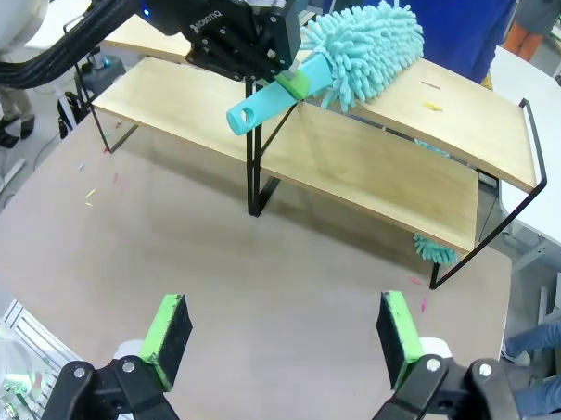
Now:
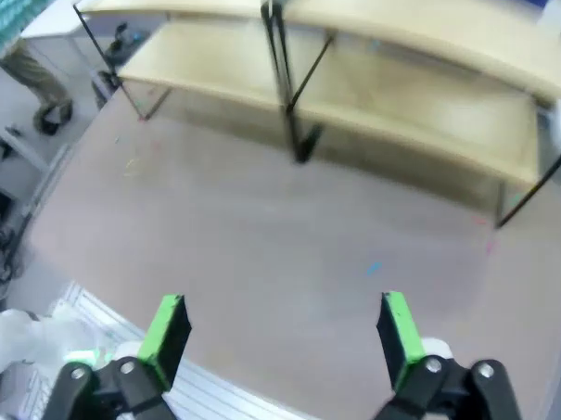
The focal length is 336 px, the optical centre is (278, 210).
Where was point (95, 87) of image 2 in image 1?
[60, 107]
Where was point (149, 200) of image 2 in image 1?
[105, 232]
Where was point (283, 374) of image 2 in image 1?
[224, 413]
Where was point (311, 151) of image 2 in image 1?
[265, 204]
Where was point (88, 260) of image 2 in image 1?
[39, 282]
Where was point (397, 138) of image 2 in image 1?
[348, 203]
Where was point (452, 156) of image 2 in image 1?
[398, 223]
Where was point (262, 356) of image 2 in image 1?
[205, 395]
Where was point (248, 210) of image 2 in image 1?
[201, 254]
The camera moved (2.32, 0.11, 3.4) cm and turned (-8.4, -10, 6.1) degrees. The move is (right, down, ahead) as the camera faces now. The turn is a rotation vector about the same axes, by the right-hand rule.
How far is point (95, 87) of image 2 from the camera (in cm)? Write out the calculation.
Match in image 1: (60, 107)
Lens distortion: too large to triangulate
Estimated depth ≈ 178.1 cm
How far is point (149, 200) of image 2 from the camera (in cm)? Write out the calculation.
Match in image 1: (105, 232)
Lens distortion: too large to triangulate
Estimated depth ≈ 67.2 cm
